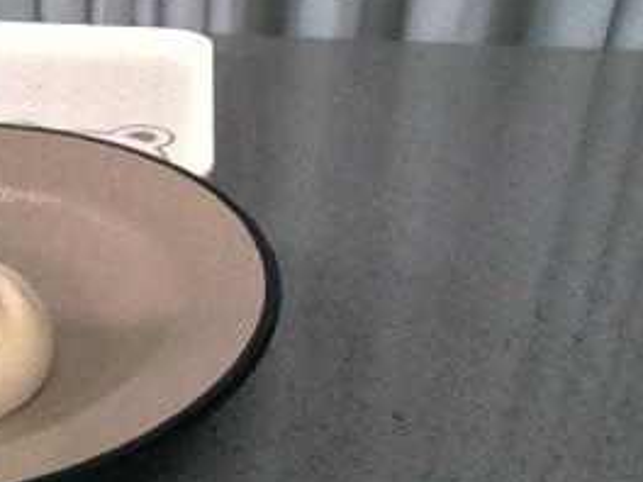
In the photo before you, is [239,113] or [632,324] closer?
[632,324]

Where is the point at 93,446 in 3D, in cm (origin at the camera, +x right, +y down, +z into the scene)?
(-5.0, 4.6, 20.8)

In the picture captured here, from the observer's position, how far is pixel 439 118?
1.939 feet

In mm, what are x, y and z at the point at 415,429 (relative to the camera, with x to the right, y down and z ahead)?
(28, 59, 308)

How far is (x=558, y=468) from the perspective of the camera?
0.299 meters

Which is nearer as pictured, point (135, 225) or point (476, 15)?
point (135, 225)

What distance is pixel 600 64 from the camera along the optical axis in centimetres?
71.3

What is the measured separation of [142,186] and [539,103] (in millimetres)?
350

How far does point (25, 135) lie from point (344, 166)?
189 millimetres

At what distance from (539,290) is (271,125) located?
207 millimetres

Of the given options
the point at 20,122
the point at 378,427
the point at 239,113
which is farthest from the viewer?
the point at 239,113

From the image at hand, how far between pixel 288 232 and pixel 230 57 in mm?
271

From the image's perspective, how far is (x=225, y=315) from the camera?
0.883 feet

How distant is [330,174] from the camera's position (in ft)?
1.620

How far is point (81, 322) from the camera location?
30.0 cm

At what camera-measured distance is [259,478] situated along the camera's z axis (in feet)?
0.906

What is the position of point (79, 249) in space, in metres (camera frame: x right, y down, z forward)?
(-0.084, 0.003, 0.330)

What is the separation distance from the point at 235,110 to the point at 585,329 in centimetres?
26.5

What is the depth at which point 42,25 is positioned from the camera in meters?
0.648

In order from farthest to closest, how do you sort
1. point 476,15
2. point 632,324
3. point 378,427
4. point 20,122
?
point 476,15 → point 20,122 → point 632,324 → point 378,427

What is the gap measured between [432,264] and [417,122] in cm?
18.2

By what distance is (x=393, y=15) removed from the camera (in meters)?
0.763

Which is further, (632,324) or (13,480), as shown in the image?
(632,324)
